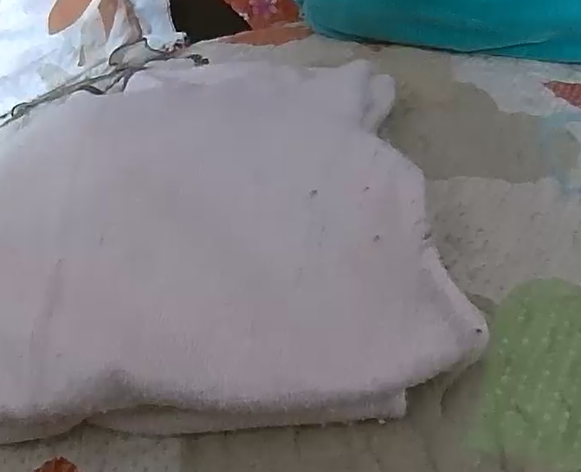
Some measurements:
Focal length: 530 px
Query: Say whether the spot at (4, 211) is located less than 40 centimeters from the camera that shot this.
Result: Yes
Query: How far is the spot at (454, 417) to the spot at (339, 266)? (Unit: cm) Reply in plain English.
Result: About 5.6 centimeters apart.
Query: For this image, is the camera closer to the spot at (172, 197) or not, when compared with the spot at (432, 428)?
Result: No
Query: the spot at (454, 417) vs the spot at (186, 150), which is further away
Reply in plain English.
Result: Farther: the spot at (186, 150)
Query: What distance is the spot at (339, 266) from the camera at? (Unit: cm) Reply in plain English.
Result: Maybe 15.9 centimeters.
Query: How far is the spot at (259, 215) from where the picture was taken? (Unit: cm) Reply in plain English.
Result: Depth: 18.1 centimeters.
